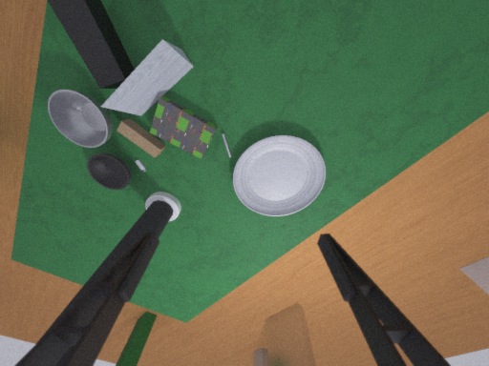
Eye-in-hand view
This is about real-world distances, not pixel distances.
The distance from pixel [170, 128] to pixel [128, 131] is 0.09 m.
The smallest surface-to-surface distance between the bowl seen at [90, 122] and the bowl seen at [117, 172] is 0.02 m.
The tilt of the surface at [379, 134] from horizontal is 0°.
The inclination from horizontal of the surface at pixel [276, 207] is 24°.
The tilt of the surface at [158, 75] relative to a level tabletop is 68°.
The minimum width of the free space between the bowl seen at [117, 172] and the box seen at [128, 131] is 0.06 m.
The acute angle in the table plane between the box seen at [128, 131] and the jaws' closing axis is 41°.
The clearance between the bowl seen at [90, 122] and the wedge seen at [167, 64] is 0.03 m.
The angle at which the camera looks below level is 60°.
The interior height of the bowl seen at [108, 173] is 0.03 m.
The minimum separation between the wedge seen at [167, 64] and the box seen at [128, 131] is 0.02 m.
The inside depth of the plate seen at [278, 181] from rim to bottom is 0.02 m.
